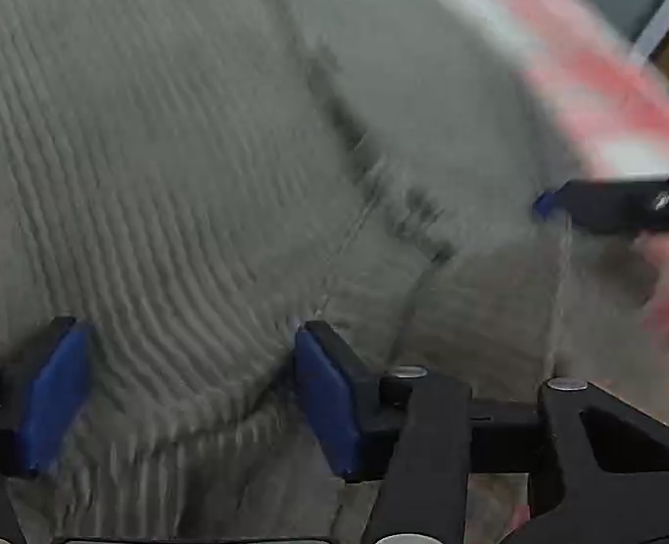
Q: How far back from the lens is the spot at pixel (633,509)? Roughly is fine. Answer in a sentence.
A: From the viewpoint of this photo, the spot at pixel (633,509) is 73 mm away.
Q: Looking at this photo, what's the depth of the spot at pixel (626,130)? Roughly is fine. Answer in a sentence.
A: Judging by eye, the spot at pixel (626,130) is 485 mm from the camera.
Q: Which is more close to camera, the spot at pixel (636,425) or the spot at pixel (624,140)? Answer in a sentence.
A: For the spot at pixel (636,425) versus the spot at pixel (624,140), closer to the camera is the spot at pixel (636,425).
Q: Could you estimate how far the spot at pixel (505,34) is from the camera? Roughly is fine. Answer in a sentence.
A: The range from the camera to the spot at pixel (505,34) is 490 mm.
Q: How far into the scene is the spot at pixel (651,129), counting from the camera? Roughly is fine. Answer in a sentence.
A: Measured from the camera, the spot at pixel (651,129) is 516 mm away.
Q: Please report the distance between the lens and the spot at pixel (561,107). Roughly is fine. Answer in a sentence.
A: The spot at pixel (561,107) lies at roughly 441 mm from the camera.
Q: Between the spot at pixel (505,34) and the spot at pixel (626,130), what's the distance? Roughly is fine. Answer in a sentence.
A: A string stretched from the spot at pixel (505,34) to the spot at pixel (626,130) would measure 110 mm.
